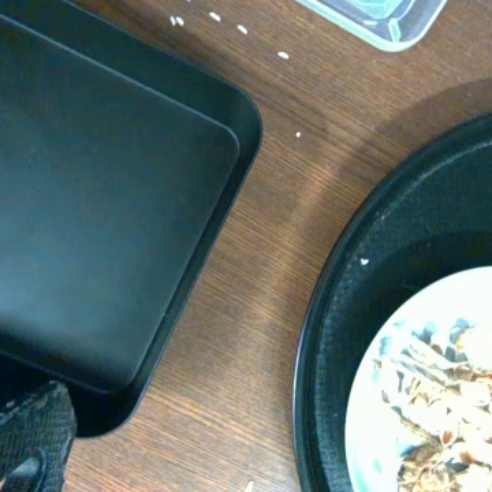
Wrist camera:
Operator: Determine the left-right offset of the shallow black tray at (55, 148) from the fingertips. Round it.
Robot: The left-right offset of the shallow black tray at (55, 148) with respect to the end effector is 13 centimeters to the left.
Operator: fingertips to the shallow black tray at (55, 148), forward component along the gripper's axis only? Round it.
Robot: Along the tool axis, the shallow black tray at (55, 148) sits beyond the tool tip by 17 centimeters.
